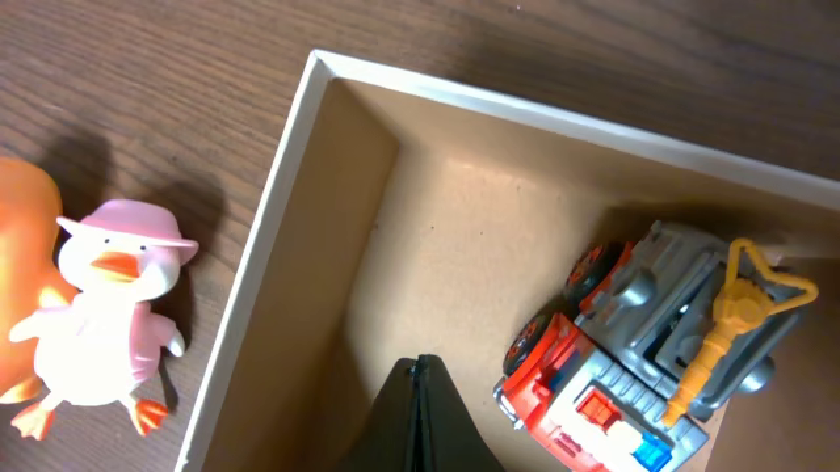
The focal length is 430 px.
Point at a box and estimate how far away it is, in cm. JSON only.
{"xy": [448, 185], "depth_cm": 21.5}
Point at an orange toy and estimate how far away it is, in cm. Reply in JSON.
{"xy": [36, 289], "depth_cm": 22.8}
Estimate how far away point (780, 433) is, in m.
0.15
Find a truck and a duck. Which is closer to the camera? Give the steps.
Truck: pixel (625, 365), depth: about 13.1 cm
Duck: pixel (103, 334), depth: about 20.6 cm
Comparison: 13.1 < 20.6
Closer: truck
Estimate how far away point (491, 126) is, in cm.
13.4
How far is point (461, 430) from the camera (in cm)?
6.5
